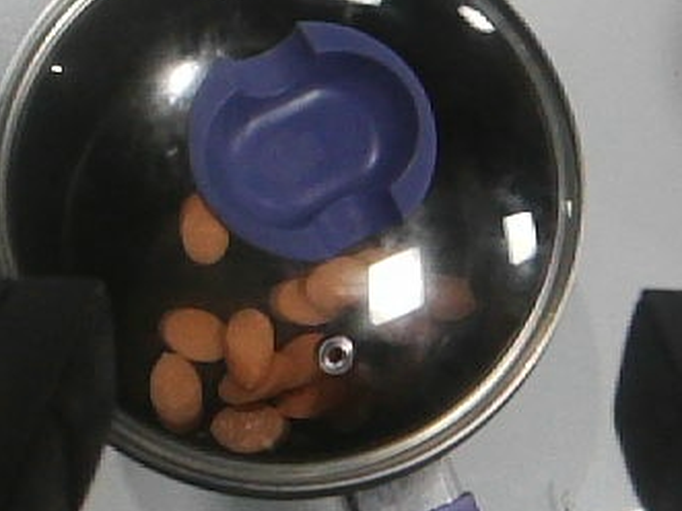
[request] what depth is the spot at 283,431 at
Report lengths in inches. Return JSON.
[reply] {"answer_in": 11.1}
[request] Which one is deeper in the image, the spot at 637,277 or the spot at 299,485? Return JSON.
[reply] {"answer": "spot at 637,277"}
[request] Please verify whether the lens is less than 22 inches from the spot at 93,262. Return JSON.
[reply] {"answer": true}
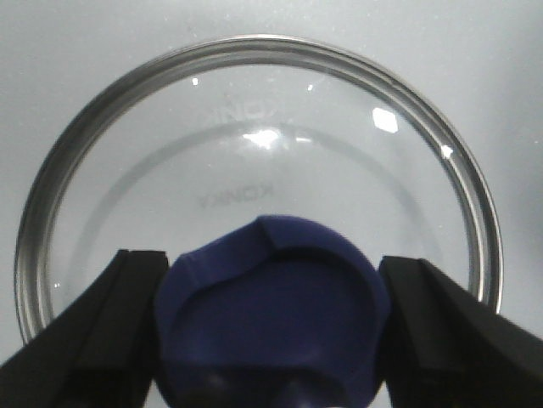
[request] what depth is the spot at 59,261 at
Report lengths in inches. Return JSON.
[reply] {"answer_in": 7.2}
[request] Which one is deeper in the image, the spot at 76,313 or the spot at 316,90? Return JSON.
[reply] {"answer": "spot at 316,90"}
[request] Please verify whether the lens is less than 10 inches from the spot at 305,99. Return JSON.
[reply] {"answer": true}
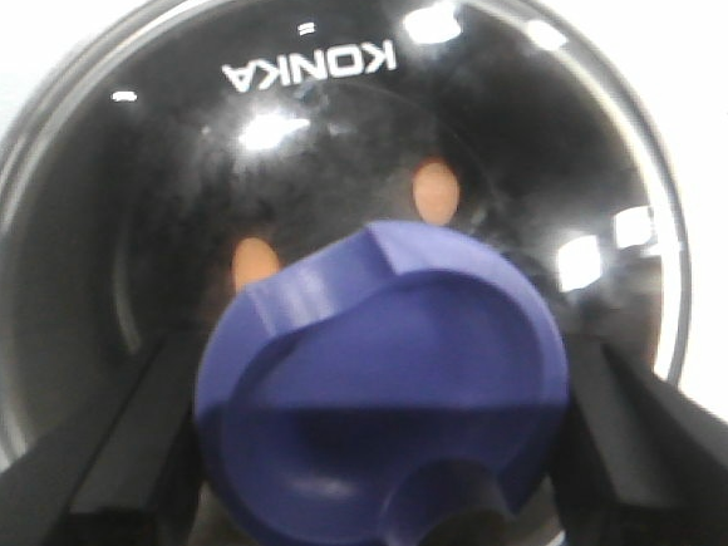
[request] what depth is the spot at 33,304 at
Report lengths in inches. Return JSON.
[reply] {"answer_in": 6.2}
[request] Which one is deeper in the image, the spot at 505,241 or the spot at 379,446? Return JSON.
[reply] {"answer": "spot at 505,241"}
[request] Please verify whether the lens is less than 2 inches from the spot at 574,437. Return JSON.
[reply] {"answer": false}
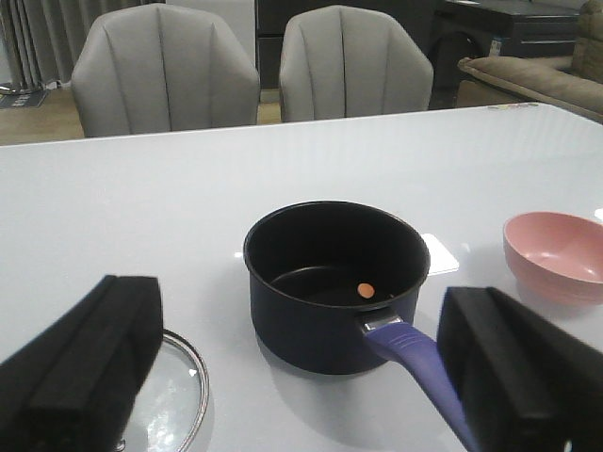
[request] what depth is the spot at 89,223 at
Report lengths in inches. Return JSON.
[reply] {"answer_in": 24.0}
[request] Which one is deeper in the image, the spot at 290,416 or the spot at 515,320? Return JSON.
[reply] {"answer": "spot at 290,416"}
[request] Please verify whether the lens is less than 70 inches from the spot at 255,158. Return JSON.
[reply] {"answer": true}
